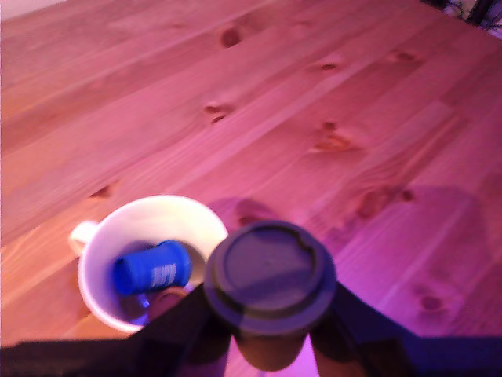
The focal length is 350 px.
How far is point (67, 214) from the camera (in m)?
0.303
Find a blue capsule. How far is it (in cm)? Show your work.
Location: (152, 267)
Endpoints: (112, 274), (190, 261)
Span in the image = √((190 − 112)² + (274 − 261)²) = 79 px
Physical span ≈ 4.9 cm
Depth = focal length × physical span ÷ span in the image = 350 × 4.9 ÷ 79 = 21.7 cm
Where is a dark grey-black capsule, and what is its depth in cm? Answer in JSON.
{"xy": [268, 274], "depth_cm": 8.6}
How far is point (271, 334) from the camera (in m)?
0.077
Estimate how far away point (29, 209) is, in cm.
30.3
